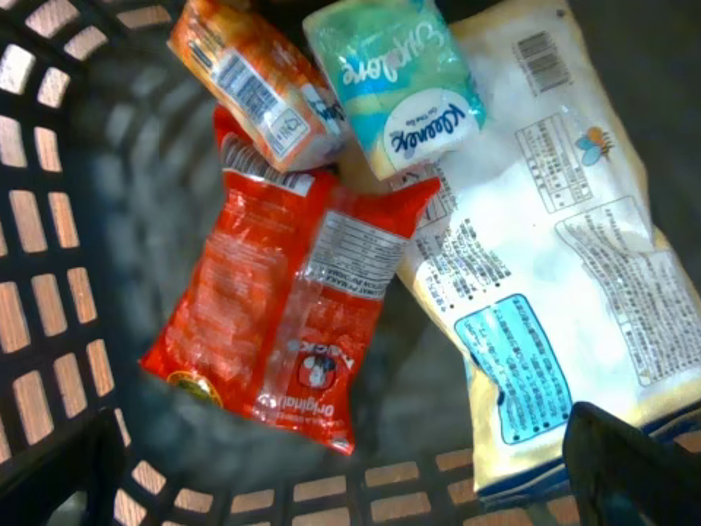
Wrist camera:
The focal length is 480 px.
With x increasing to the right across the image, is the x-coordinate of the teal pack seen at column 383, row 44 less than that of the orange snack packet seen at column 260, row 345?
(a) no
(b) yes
a
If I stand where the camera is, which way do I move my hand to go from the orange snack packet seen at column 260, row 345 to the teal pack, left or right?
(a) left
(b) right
b
